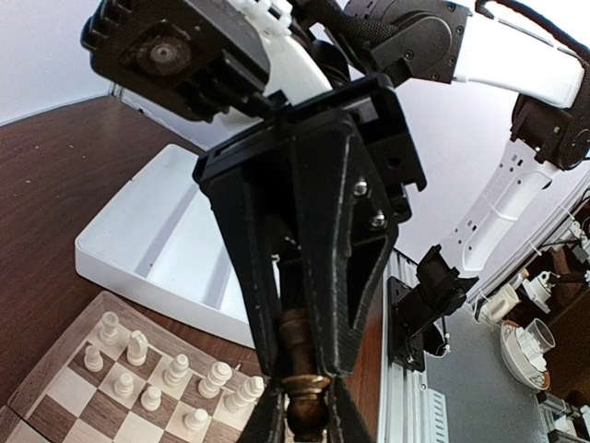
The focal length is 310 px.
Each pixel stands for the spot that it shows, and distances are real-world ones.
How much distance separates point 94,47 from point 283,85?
0.245ft

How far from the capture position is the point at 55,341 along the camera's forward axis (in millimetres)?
204

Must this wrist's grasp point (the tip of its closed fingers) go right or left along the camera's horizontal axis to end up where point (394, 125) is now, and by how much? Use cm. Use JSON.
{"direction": "right", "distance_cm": 3.6}

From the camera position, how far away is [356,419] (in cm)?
6.7

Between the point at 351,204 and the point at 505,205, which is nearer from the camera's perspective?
the point at 351,204

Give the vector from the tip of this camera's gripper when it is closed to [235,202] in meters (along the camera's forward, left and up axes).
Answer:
(0.022, 0.027, 0.063)

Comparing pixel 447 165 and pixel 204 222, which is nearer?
pixel 204 222

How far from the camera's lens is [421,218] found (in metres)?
0.65

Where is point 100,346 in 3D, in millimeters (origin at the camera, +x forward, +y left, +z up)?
(208, 168, -96)

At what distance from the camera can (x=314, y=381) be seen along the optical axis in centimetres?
8.4

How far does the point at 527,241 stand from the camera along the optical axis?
1.946 feet

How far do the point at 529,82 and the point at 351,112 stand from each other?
214 mm

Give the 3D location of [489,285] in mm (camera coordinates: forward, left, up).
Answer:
(660, -455, -135)

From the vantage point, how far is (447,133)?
0.56m

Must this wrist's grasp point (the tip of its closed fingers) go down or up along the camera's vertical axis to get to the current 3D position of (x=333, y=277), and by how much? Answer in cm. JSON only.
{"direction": "up", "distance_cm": 3.9}

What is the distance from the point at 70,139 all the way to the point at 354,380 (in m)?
0.56

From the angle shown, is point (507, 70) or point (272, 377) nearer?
point (272, 377)

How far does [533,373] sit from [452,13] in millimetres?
719

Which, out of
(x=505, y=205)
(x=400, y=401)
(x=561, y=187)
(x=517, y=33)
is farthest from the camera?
(x=561, y=187)

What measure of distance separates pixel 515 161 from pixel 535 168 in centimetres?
2.8

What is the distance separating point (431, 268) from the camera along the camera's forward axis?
0.43 m

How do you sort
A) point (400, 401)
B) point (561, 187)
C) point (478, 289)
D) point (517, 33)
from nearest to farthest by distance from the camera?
point (517, 33), point (400, 401), point (561, 187), point (478, 289)

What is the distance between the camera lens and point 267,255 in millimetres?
113

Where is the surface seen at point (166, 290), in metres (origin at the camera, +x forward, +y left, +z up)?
(0.270, 0.129, -0.056)

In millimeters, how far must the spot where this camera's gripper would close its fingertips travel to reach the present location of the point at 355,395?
290

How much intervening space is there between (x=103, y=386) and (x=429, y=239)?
0.67 meters

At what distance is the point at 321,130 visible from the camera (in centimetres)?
10.6
